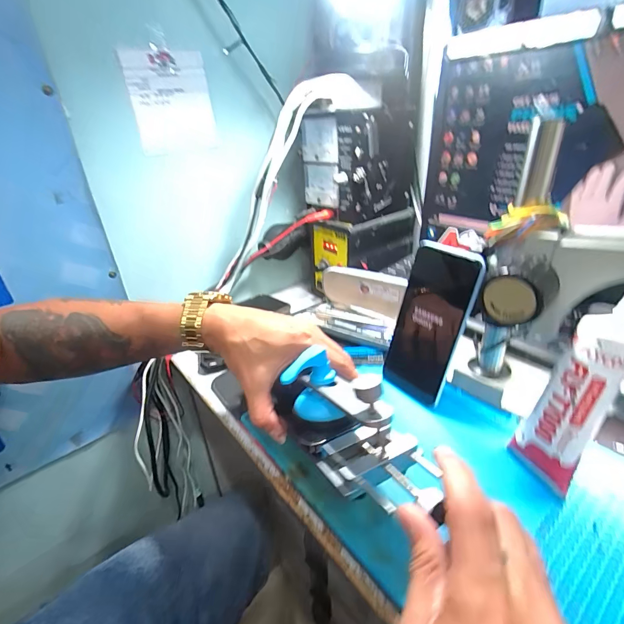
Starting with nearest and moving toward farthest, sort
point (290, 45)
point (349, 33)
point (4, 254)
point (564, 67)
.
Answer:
point (564, 67), point (4, 254), point (349, 33), point (290, 45)

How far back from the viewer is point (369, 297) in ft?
1.741

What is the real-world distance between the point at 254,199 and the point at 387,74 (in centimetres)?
24.7

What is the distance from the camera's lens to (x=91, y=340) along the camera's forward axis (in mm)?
340

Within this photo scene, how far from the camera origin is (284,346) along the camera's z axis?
1.020 ft

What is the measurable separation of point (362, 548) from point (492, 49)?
52.4 cm

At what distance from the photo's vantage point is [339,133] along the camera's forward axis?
48.1 centimetres

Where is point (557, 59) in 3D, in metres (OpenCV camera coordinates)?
(0.253, -0.261, 0.365)

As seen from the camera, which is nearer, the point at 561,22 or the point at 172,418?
the point at 561,22

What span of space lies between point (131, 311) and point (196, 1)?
0.374m

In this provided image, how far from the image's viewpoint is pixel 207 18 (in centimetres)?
42.7

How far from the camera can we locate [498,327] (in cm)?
35.3

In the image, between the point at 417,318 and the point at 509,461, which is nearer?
the point at 509,461

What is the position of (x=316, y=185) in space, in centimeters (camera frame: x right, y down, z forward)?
(0.6, -19.2, 53.8)

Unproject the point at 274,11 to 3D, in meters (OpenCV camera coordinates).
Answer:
(-0.061, -0.490, 0.579)

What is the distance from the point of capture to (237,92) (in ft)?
1.647

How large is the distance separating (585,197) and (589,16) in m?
0.168

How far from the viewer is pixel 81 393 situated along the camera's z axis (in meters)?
0.491

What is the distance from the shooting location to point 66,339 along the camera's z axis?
13.21 inches

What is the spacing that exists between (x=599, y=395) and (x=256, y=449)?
11.39 inches

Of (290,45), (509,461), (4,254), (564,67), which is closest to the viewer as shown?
(509,461)

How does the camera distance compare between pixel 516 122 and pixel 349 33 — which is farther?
pixel 349 33

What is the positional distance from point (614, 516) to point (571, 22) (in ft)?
1.476
